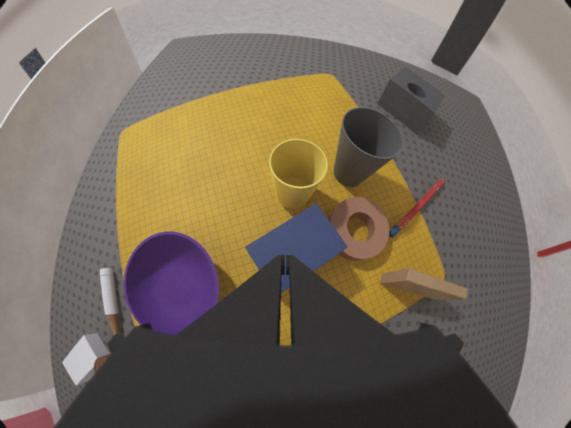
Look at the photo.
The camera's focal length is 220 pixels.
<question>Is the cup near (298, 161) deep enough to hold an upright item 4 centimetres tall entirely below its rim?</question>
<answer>Yep.</answer>
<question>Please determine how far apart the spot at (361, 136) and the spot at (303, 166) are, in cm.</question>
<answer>8</answer>
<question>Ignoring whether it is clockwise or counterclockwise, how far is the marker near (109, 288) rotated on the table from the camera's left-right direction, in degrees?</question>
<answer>75</answer>
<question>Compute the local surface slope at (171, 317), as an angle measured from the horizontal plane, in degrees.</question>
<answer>38</answer>
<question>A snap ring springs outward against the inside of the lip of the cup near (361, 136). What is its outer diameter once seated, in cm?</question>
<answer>6</answer>
